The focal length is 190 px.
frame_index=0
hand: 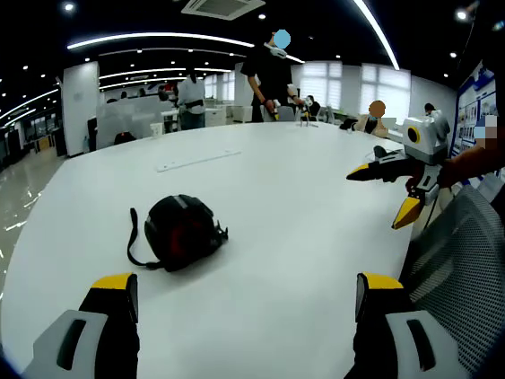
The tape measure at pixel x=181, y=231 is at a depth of 19.1 centimetres.
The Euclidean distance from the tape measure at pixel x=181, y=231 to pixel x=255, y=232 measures 14.0 centimetres.
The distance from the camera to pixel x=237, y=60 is 539.3 centimetres.
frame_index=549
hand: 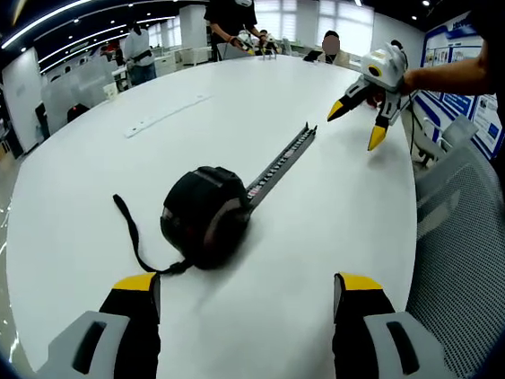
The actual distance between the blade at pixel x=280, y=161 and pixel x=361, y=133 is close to 27.8 centimetres.
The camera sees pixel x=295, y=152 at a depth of 30.4 centimetres.
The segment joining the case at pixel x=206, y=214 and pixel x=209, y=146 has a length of 23.3 centimetres.
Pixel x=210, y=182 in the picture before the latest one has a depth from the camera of 46.6 centimetres.
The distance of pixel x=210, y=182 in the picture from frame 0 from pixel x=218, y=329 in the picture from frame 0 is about 35.5 centimetres.
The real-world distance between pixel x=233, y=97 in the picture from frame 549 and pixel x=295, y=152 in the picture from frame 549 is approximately 35.9 centimetres.
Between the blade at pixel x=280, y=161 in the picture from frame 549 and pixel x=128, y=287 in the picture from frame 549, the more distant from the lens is the blade at pixel x=280, y=161 in the picture from frame 549.
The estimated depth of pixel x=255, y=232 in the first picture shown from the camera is 30.2 centimetres.
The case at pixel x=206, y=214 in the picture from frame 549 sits 13.4 centimetres from the camera.
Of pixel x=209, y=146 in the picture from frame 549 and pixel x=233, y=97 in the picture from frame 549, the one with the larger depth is pixel x=233, y=97 in the picture from frame 549.
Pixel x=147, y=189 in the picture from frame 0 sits 42.5 centimetres from the camera.
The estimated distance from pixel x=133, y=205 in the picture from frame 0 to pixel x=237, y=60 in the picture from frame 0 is 674.0 centimetres.
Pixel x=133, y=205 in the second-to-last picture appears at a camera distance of 35.3 centimetres.
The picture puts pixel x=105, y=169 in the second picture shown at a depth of 30.3 centimetres.
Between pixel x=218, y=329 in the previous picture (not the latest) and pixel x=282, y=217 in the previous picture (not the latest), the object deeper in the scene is pixel x=282, y=217 in the previous picture (not the latest).
